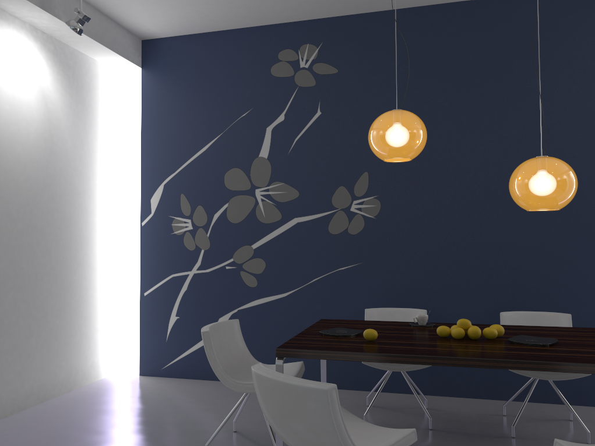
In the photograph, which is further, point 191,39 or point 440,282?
point 191,39

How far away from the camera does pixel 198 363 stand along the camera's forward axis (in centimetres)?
513

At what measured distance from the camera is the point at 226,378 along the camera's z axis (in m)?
3.22

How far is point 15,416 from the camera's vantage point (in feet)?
13.4

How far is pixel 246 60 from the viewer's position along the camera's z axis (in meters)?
5.13

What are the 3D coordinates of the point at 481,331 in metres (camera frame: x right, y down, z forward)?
(1.05, 0.62, 2.96)

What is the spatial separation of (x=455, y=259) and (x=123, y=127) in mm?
3711

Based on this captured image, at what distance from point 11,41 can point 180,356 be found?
126 inches

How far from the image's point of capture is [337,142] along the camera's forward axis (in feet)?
15.9

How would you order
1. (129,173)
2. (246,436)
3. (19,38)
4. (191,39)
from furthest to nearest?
1. (129,173)
2. (191,39)
3. (19,38)
4. (246,436)

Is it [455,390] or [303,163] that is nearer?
[455,390]

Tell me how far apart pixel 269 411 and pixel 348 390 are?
2731mm

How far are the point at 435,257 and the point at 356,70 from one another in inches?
73.9

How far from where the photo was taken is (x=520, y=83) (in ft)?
14.6

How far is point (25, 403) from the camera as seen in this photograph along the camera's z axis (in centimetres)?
423

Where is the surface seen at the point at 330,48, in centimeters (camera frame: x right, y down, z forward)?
(32, -166, 491)

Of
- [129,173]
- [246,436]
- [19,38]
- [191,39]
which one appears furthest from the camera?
[129,173]

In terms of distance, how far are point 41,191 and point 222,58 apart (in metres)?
2.14

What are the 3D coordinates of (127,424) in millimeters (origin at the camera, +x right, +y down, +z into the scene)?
(-1274, 1507, 3870)

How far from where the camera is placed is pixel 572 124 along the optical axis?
14.2 feet

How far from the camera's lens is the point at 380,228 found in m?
4.72

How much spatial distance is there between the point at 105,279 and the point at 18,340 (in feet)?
3.90

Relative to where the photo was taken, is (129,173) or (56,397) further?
(129,173)
